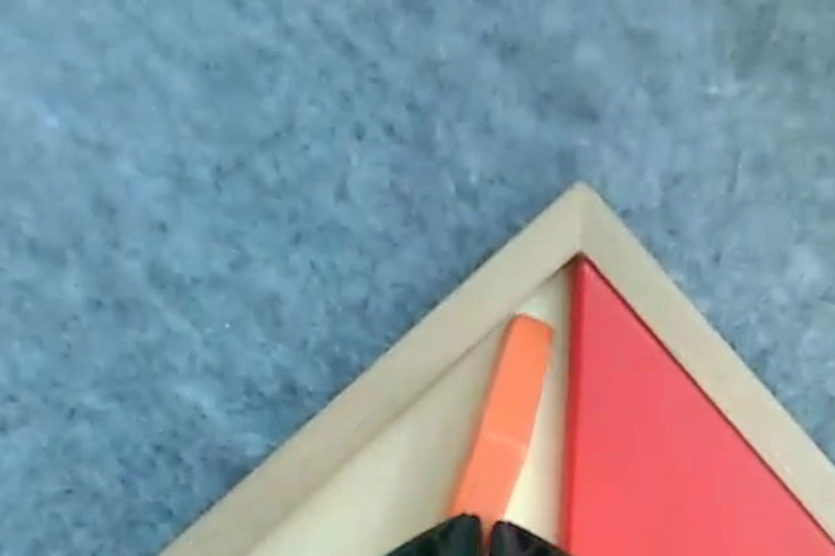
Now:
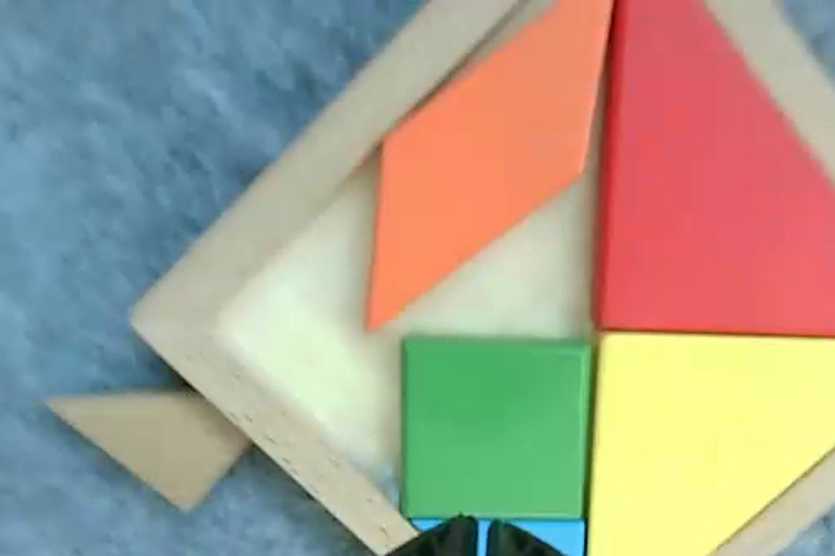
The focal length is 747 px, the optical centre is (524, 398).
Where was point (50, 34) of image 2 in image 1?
[51, 343]
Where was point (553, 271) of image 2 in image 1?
out of view
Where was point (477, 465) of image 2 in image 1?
out of view
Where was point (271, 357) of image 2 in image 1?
out of view
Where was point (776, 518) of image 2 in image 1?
out of view
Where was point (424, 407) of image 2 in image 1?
out of view
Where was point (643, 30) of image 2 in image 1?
[601, 352]
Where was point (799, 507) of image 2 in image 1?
out of view
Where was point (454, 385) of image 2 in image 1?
out of view
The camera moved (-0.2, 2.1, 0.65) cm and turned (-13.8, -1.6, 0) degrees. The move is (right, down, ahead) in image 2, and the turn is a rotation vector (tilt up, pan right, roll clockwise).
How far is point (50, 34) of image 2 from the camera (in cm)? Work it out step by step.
Same point in image 1: (51, 343)
Lens distortion: small
With the camera's turn undone = (51, 343) rotated by (13.8, 1.6, 0) degrees = (58, 158)
Shift in y = 158 - 34 = 124 px
Pixels from centre = 158 - 398 = -240 px
Depth = (focal length * move down - pixels from centre * move ahead) / shift = (747 * 2.1 - (-240) * 0.65) / 124 = (1568.7 - (-156)) / 124 = 1724.7 / 124 = 13.9 cm
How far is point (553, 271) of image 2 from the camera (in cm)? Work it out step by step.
Same point in image 1: out of view, so can't triangulate
Estimated depth: about 14.5 cm
